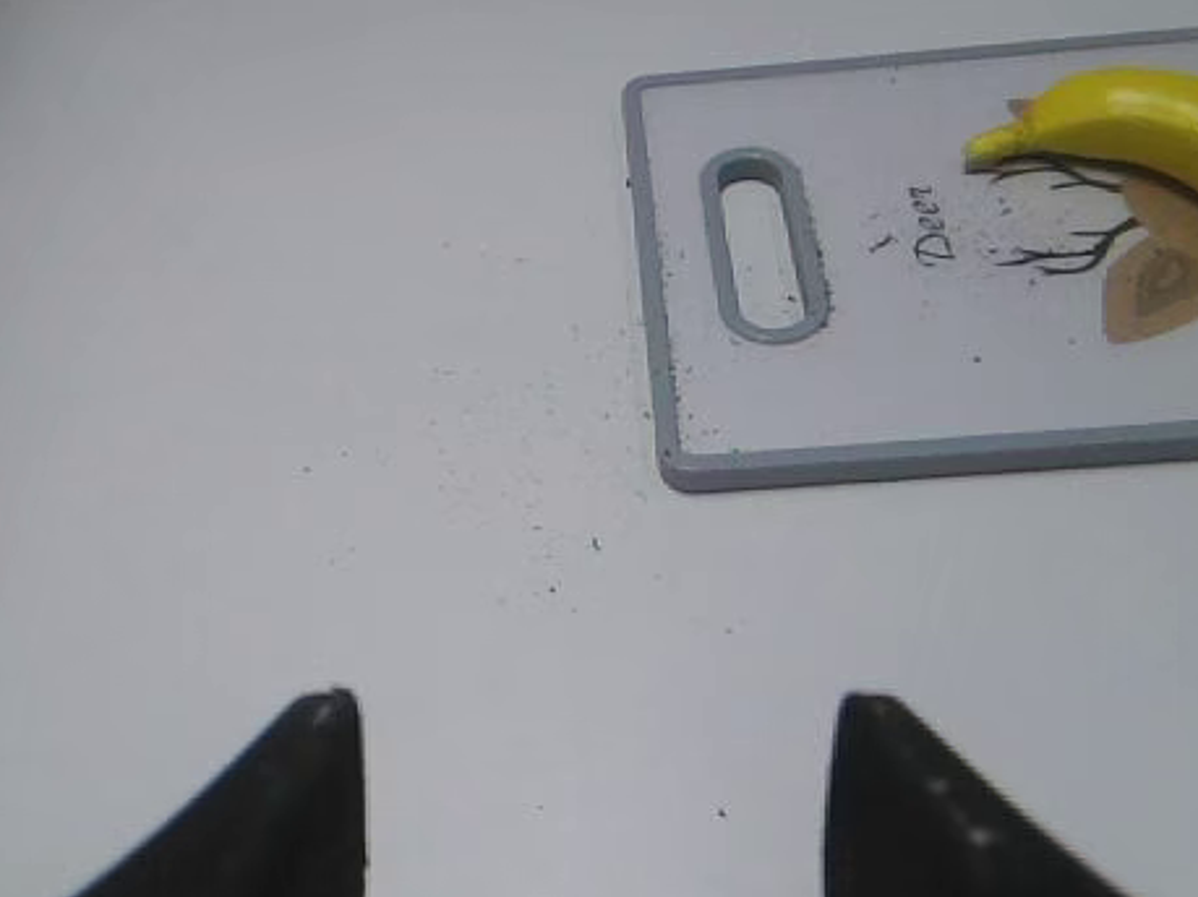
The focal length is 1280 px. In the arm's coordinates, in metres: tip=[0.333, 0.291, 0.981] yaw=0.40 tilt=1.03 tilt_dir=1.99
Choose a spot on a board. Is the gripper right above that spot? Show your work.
Board: at (773, 421)
Going straight down, the gripper lands: below the picture
Offset right in the picture ≈ 0.059 m
Offset up in the picture ≈ 0.225 m
Picture right, in the arm's axes = (cos(yaw), sin(yaw)) = (cos(0.40), sin(0.40)) = (0.921, 0.389)
Picture up, in the arm's axes = (-sin(yaw), cos(yaw)) = (-0.389, 0.921)
Move = offset right · picture right + offset up · picture up = 0.059 · (0.921, 0.389) + 0.225 · (-0.389, 0.921) = (-0.033, 0.230) m
New position = tip + move = (0.333, 0.291) + (-0.033, 0.230) = (0.300, 0.521) m
Distance to move = √((-0.033)² + 0.230²) = 0.232 m
Lined up (within 0.02 m)? 0.232 ≥ 0.02, so no
